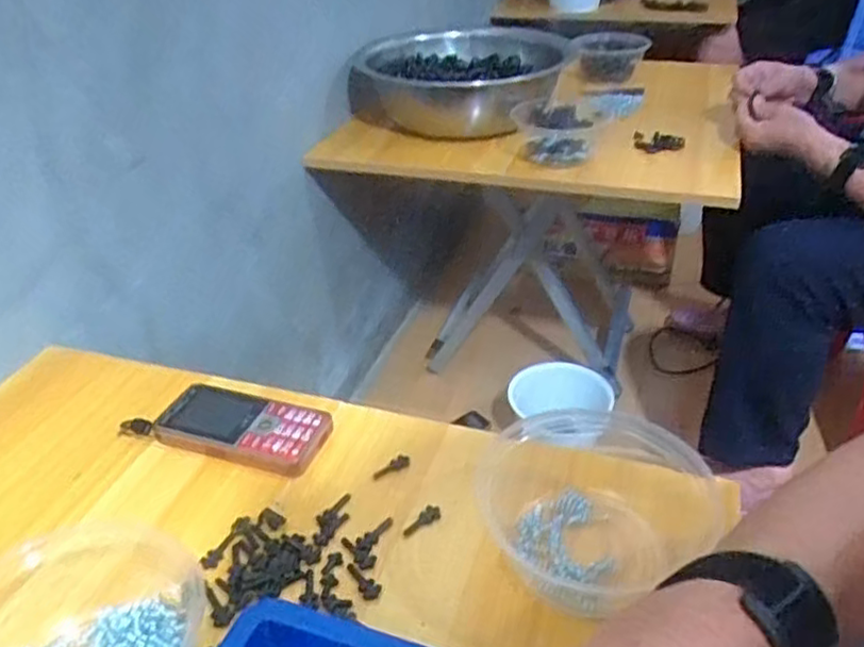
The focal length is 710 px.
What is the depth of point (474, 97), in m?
1.05
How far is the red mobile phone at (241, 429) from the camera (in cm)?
53.5
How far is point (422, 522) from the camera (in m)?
0.47
